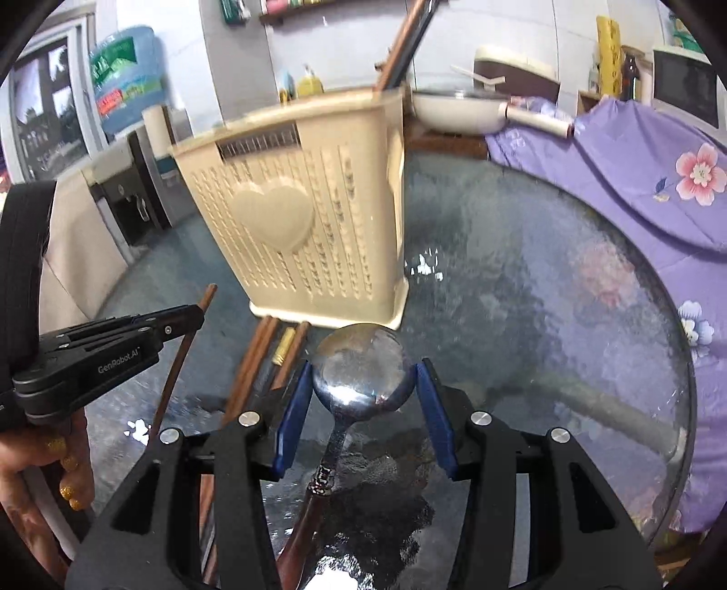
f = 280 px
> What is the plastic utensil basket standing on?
A round glass tabletop.
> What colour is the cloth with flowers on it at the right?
The flowered cloth is purple.
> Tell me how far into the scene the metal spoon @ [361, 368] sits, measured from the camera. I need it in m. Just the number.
0.114
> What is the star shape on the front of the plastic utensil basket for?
It's a heart, not a star.
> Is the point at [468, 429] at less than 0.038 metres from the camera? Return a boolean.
false
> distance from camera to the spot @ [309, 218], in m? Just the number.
0.147
